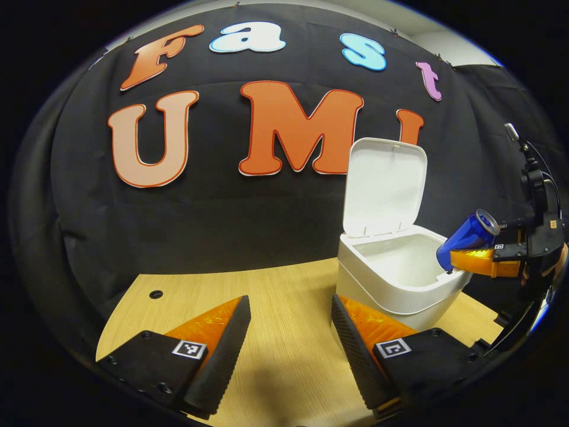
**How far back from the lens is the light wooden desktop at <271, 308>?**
19.7 in

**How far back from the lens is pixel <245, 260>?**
24.0 in

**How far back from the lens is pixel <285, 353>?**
13.5 in

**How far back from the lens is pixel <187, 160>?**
17.2 in

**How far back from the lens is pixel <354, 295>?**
10.4 in

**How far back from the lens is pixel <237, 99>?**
15.9 in

